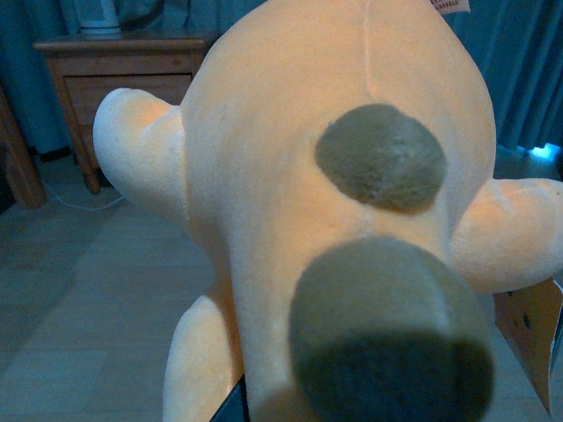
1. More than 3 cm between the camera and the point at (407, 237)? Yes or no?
Yes
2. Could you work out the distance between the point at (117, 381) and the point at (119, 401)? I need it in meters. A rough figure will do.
Roughly 0.04 m
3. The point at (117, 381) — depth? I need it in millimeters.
Roughly 677 mm
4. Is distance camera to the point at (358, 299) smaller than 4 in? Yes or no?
Yes
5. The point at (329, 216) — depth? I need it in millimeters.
Roughly 62 mm
